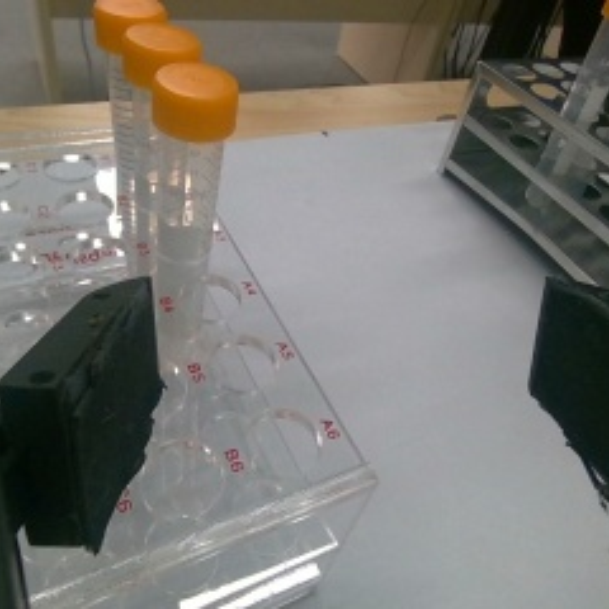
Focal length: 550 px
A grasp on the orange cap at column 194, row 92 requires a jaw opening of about 2.0 centimeters.
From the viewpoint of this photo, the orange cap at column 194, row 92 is 12.7 centimeters away.
